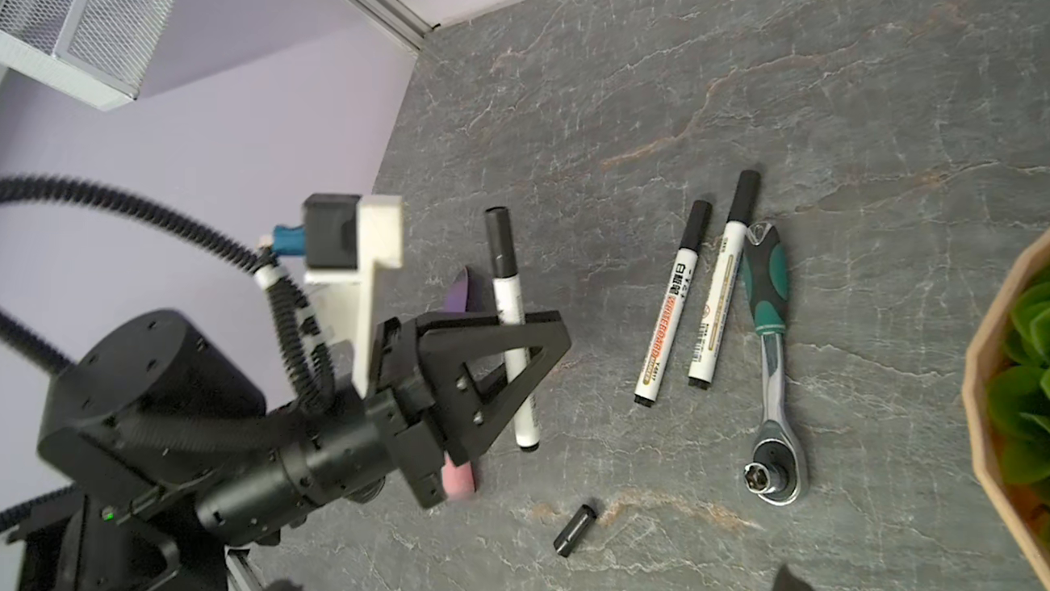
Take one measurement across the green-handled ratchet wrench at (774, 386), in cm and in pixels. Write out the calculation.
True span ≈ 14.9 cm
Edges: (773, 225), (775, 504)
Span in pixels = sqrt((775 - 773)^2 + (504 - 225)^2) = 279 px
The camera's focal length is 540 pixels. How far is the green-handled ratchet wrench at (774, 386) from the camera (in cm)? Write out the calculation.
Distance = focal length * true span / span in pixels = 540 * 14.9 / 279 = 28.8 cm
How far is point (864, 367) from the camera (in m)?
0.288
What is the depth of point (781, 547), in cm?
29.1
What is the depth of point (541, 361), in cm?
27.5
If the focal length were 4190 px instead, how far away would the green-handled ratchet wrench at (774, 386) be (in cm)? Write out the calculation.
Distance = focal length * true span / span in pixels = 4190 * 14.9 / 279 = 223.8 cm
